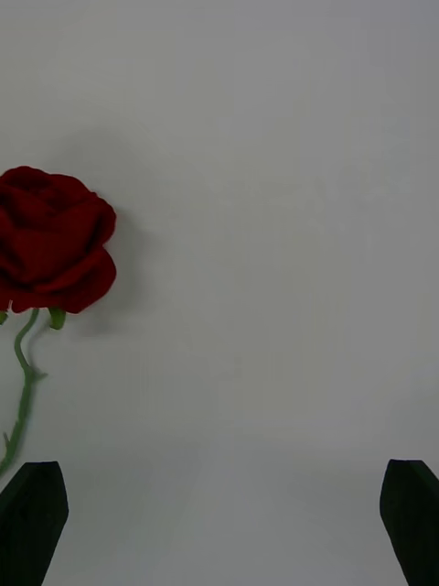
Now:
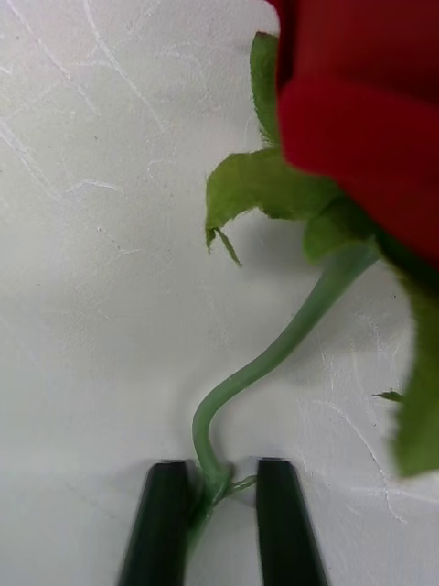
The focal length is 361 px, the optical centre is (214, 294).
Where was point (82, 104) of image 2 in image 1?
out of view
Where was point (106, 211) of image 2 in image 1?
out of view
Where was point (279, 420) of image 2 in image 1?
[51, 348]
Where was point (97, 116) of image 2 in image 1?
out of view
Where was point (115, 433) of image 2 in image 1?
out of view
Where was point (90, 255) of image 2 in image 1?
out of view
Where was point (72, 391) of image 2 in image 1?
out of view
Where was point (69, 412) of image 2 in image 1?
out of view
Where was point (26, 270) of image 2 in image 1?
out of view
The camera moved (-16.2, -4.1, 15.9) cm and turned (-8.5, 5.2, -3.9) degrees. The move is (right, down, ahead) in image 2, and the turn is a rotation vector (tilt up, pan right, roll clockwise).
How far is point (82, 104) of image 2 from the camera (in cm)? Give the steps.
In image 1: out of view, so can't triangulate
Estimated depth: about 7.5 cm
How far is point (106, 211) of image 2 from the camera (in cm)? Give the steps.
In image 1: out of view, so can't triangulate
Estimated depth: about 8.1 cm
